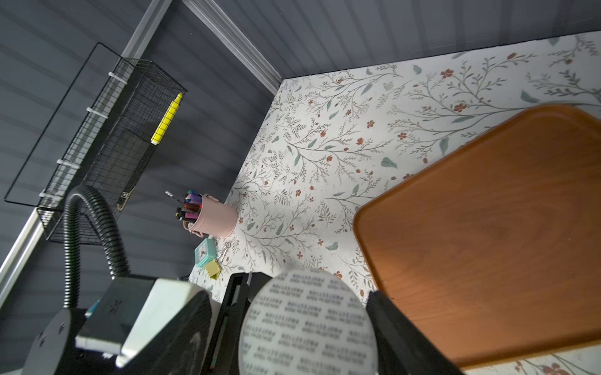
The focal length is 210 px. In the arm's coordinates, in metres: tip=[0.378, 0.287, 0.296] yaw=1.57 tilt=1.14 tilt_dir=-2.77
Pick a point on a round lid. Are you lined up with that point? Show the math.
Round lid: pixel (309, 317)
Going straight down, the gripper lands at: (418, 316)
Offset right in the picture: about 0.015 m, after correcting for the viewing angle (in raw pixels, the point is left of the landing spot)
Offset up in the picture: about -0.005 m
Picture right, in the arm's axes = (cos(yaw), sin(yaw)) = (cos(1.57), sin(1.57)) = (0.001, 1.000)
Picture up, in the arm's axes = (-sin(yaw), cos(yaw)) = (-1.000, 0.001)
Move = offset right * picture right + offset up * picture up = 0.015 * (0.001, 1.000) + (-0.005) * (-1.000, 0.001) = (0.005, 0.015) m
Target = tip + move = (0.378, 0.287) + (0.005, 0.015) = (0.383, 0.302) m
Distance to move = sqrt(0.005^2 + 0.015^2) = 0.016 m
Lined up (within 0.02 m)? 0.016 < 0.02, so yes
